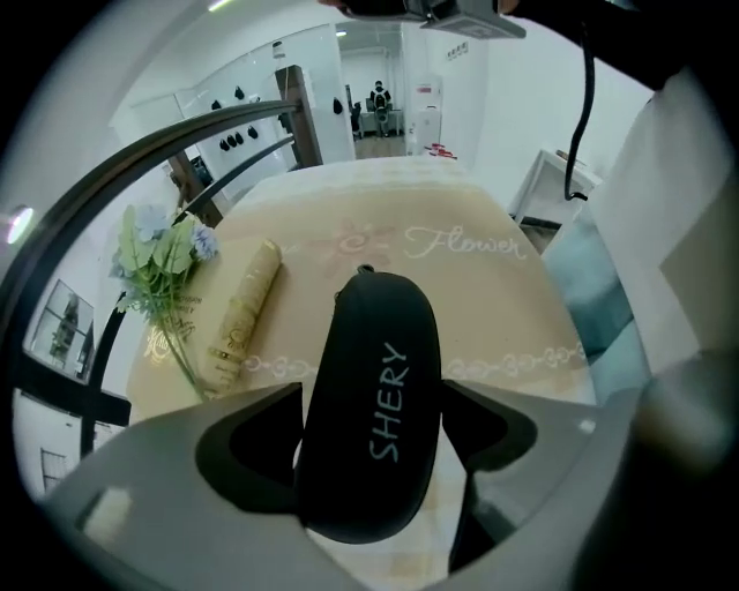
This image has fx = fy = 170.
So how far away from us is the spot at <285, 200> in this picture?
12.3 inches
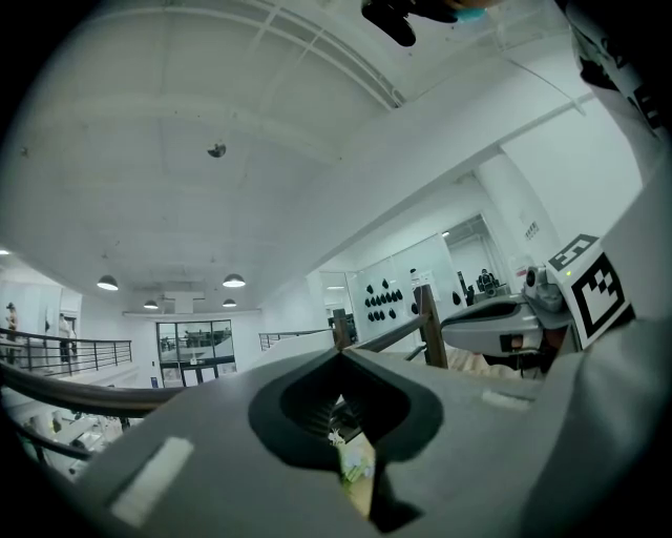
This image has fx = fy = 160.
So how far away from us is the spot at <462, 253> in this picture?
147.3 inches
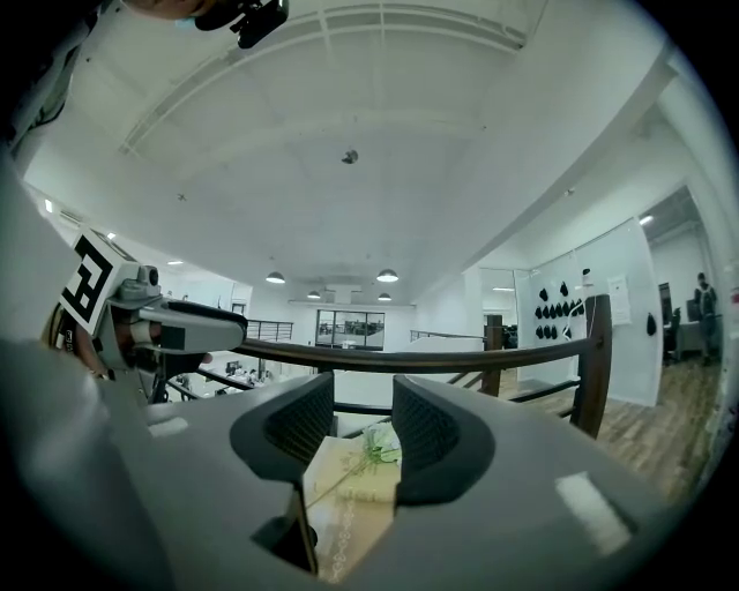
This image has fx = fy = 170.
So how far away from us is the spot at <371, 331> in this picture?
228.2 inches
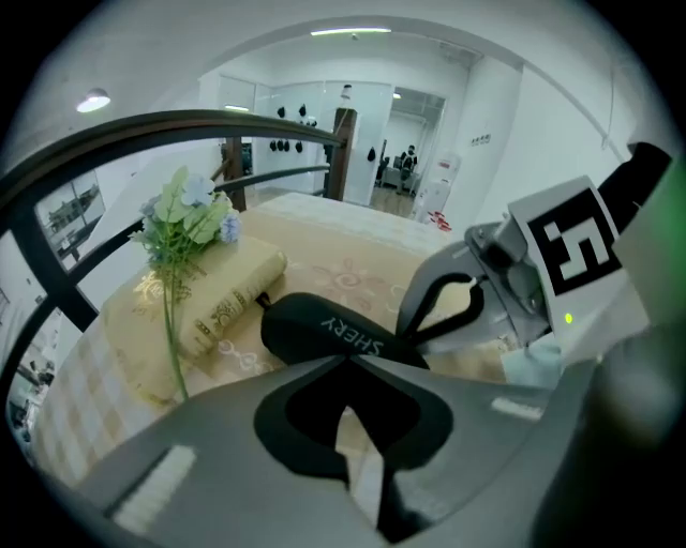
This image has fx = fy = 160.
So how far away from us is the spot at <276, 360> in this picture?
5.5 inches
